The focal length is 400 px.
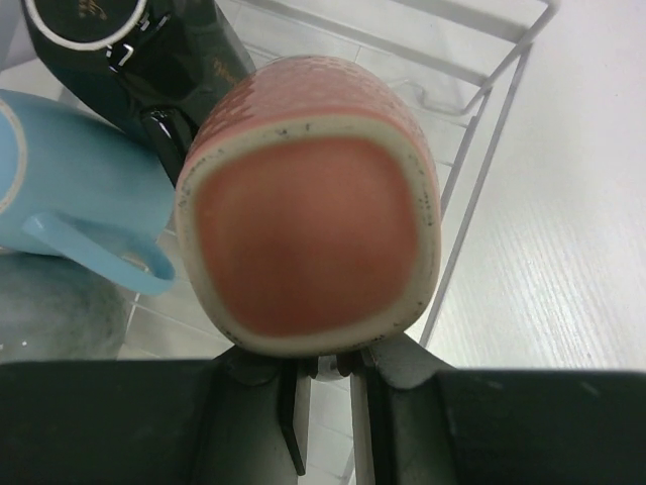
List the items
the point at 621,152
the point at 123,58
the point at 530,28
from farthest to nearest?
1. the point at 621,152
2. the point at 530,28
3. the point at 123,58

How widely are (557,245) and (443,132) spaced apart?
115mm

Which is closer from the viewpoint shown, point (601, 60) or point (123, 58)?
point (123, 58)

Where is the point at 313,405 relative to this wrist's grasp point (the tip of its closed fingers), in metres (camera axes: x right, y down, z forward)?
(-0.012, 0.102, 0.144)

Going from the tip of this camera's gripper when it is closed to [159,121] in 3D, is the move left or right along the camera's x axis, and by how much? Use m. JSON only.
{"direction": "left", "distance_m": 0.077}

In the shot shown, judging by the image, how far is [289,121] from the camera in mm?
64

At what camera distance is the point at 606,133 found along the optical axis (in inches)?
11.01

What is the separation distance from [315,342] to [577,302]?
27.1cm

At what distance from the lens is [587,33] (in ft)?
0.923

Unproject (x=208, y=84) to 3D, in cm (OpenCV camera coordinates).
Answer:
(-5.6, -7.4, 18.4)

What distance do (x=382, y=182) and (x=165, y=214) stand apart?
0.197m

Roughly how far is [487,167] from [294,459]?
25.7 cm

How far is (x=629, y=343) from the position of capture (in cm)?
27.7

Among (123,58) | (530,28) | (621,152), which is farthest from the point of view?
(621,152)

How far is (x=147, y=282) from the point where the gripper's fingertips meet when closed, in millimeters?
115

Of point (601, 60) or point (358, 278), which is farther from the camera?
point (601, 60)

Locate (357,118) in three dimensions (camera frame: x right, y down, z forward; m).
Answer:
(0.005, -0.021, 0.065)

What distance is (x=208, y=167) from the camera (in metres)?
0.067

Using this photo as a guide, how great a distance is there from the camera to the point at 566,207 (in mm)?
281

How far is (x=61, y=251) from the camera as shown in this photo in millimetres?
176

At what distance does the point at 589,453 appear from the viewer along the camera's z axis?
2.9 cm

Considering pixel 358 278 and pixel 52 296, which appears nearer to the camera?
pixel 358 278

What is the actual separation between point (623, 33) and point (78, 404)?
0.376 metres

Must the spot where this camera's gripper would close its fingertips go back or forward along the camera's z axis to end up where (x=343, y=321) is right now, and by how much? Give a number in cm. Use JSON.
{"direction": "back", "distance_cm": 7.0}

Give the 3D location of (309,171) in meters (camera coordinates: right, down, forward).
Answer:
(-0.003, -0.012, 0.067)

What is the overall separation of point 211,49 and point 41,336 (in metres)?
0.157

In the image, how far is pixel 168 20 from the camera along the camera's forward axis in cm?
14.9
